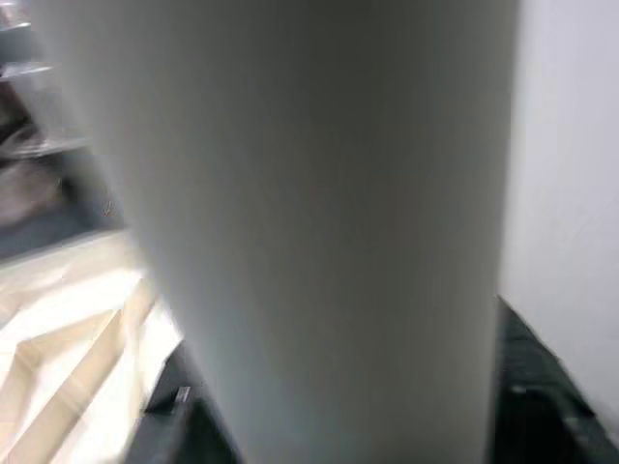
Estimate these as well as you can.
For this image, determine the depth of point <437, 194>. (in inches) 1.9
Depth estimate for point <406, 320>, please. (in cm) 5.6
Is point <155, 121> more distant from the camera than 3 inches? no
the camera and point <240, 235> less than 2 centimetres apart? no
